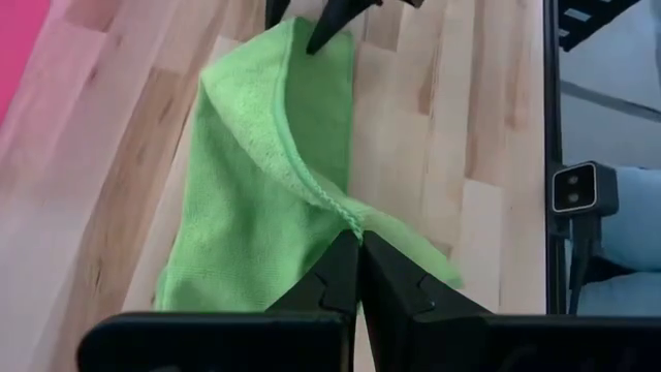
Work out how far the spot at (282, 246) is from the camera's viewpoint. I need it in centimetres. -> About 25.7 centimetres.
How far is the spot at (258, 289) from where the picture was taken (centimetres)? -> About 25.1 centimetres.
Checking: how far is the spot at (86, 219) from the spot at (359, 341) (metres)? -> About 0.227 metres.
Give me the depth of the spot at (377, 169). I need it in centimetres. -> About 31.6 centimetres.
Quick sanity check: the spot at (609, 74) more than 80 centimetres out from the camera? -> Yep.
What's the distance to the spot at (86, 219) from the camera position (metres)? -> About 0.251 metres.
